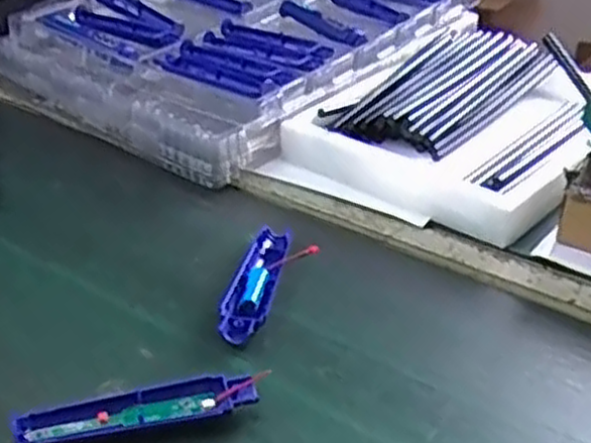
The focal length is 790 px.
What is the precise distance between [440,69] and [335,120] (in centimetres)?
21.3

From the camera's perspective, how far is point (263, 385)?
0.591 m

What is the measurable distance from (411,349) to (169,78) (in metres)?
0.520

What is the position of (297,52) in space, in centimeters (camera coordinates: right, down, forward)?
(0.1, -22.1, 105.8)

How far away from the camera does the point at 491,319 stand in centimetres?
68.4

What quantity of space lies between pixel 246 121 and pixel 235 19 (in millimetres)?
297

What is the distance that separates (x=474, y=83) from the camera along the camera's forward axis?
3.332 ft

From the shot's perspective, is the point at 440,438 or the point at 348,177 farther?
the point at 348,177

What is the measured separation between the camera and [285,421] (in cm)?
57.3

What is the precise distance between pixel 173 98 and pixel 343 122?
0.226 metres

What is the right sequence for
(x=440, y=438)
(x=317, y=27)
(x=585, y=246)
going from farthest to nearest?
(x=317, y=27), (x=585, y=246), (x=440, y=438)

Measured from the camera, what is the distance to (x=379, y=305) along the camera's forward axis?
2.259 feet

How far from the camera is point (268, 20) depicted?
119.0 cm

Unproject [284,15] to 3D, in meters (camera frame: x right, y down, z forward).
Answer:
(-0.016, -0.304, 1.192)

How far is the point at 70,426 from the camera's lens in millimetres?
555

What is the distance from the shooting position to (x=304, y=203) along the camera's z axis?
858 millimetres

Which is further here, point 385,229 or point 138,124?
point 138,124

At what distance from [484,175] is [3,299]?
0.497 m

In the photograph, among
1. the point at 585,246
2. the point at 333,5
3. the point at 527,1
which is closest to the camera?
the point at 585,246

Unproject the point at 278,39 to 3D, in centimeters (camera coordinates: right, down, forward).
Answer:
(-2.3, -24.1, 107.1)

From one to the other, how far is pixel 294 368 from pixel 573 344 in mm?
235

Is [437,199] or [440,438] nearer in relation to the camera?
[440,438]

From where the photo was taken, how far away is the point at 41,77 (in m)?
1.038
